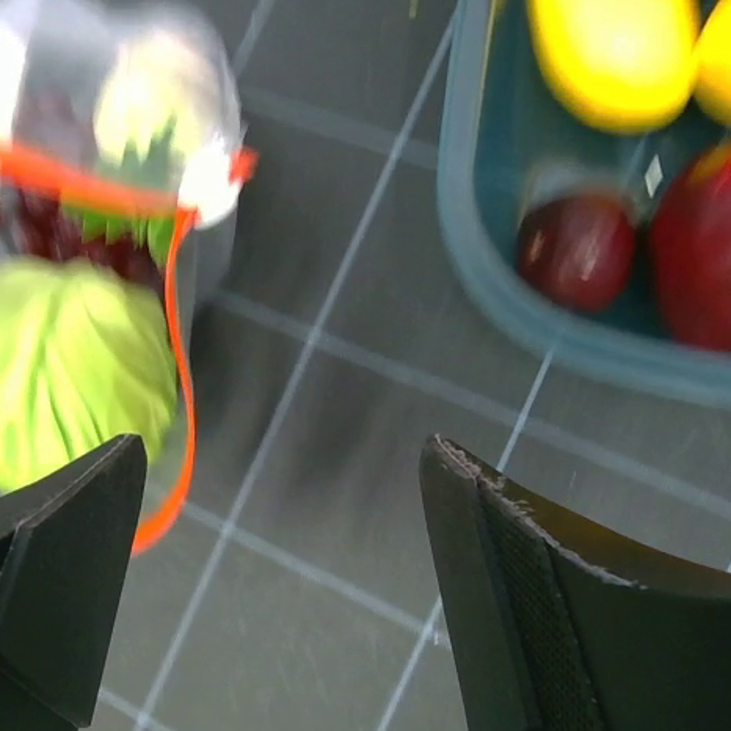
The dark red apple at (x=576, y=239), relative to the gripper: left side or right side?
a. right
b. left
a
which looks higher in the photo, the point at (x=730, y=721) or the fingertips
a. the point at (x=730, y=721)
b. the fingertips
b
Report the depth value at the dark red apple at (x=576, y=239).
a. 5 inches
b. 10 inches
b
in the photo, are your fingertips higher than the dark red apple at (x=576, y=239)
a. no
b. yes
a
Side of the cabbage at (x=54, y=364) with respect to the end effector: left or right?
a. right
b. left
b
